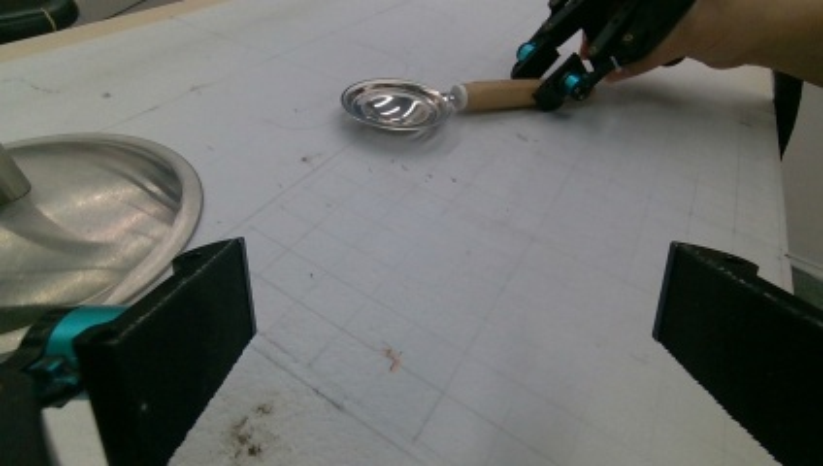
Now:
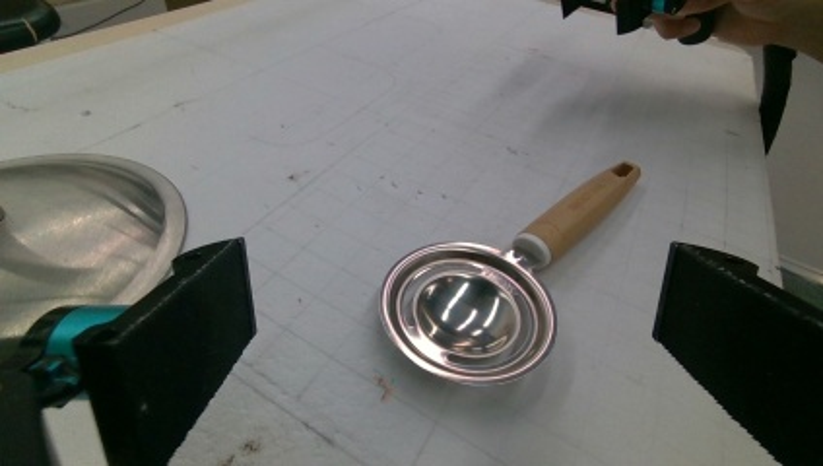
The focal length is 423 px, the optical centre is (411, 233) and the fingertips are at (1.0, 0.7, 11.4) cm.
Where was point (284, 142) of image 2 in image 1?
[297, 126]
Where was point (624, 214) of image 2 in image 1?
[632, 200]
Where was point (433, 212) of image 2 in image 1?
[443, 195]
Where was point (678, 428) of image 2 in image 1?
[681, 405]
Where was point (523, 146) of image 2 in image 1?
[533, 133]
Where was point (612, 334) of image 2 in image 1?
[617, 315]
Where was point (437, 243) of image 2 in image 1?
[446, 224]
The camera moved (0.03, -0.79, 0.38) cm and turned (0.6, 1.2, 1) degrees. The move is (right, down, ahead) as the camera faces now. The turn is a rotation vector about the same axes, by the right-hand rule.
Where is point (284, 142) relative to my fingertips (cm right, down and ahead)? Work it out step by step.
Match in image 1: (297, 126)
Lens distortion: small, but the shift is too small to rely on once the turn is undone
Estimated depth ≈ 27.1 cm
Right of the camera = (x - centre x) · depth / focal length = (284 - 411) · 27.1 / 423 = -8.1 cm
Down from the camera = (y - centre y) · depth / focal length = (142 - 233) · 27.1 / 423 = -5.8 cm
From the fingertips = (right, down, depth) - fingertips = (-8.1, -5.8, 27.1) - (1.0, 0.7, 11.4) = (-9.1, -6.5, 15.7) cm
Between the fingers? no
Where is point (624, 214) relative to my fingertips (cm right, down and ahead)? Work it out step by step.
Match in image 1: (632, 200)
Lens distortion: small
Corrected for the turn = (632, 200) rotated by (-0.6, -1.2, -1) degrees = (620, 201)
Parallax in y = 201 - 214 = -13 px
Pixels from centre = 201 - 233 = -32 px
Depth = (focal length · move down - pixels from centre · move ahead) / parallax = (423 · (-0.79) - (-32) · 0.38) / (-13) = (-334.17 - (-12.16)) / (-13) = -322.01 / (-13) = 24.8 cm
Right of the camera = (x - centre x) · depth / focal length = (624 - 411) · 24.8 / 423 = 12.5 cm
Down from the camera = (y - centre y) · depth / focal length = (214 - 233) · 24.8 / 423 = -1.1 cm
From the fingertips = (right, down, depth) - fingertips = (12.5, -1.1, 24.8) - (1.0, 0.7, 11.4) = (11.5, -1.8, 13.4) cm
Between the fingers? no
